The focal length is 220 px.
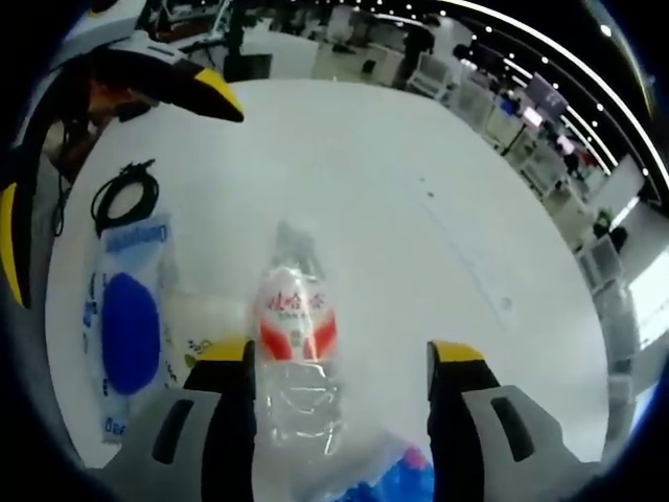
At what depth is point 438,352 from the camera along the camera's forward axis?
0.09 metres

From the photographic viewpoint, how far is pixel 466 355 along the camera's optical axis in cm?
8.2

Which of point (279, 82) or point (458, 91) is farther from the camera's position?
point (458, 91)

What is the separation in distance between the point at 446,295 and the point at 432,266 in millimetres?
38

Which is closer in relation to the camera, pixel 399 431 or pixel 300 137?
pixel 399 431

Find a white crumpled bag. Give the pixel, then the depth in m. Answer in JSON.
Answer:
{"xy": [199, 319], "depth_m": 0.149}

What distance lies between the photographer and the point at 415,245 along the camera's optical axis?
0.25 metres

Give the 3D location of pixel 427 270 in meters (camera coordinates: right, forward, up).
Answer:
(0.097, 0.232, -0.026)

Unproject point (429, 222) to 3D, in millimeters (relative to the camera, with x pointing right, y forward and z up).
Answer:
(119, 277, 33)

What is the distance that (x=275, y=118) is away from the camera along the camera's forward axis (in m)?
0.34

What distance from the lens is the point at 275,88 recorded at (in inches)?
17.09

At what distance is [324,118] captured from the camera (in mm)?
373

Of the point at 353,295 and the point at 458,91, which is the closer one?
the point at 353,295

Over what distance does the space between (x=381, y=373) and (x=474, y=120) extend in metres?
3.02

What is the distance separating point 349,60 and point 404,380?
17.424 feet

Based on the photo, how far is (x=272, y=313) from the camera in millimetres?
124

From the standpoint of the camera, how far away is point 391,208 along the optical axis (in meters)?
0.27

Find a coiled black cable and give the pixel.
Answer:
(125, 196)

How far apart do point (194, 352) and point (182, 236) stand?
4.51 inches

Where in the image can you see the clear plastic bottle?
(296, 345)
